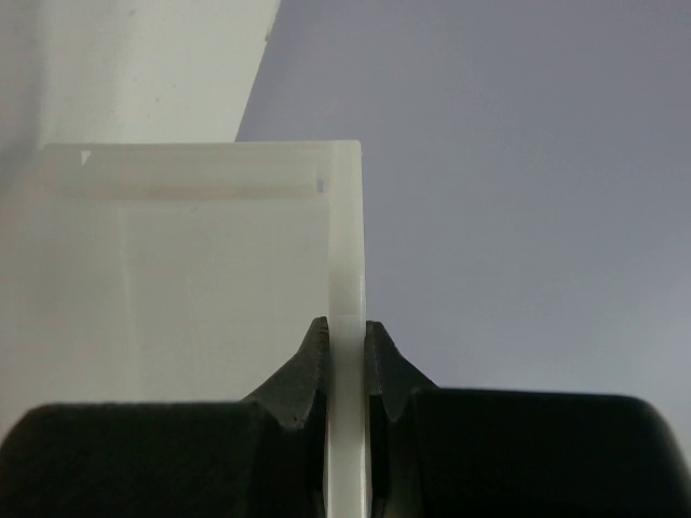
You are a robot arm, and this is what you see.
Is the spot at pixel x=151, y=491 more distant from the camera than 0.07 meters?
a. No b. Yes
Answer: a
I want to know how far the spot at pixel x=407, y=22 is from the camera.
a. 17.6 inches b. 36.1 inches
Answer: a
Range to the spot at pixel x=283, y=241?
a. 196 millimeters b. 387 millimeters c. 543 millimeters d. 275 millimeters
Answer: a
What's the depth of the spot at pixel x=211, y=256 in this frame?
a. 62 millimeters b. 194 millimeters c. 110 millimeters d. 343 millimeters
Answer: b
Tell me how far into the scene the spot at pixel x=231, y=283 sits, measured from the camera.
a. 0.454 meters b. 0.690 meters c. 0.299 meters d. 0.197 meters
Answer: d
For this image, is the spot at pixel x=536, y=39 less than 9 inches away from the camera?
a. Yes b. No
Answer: b
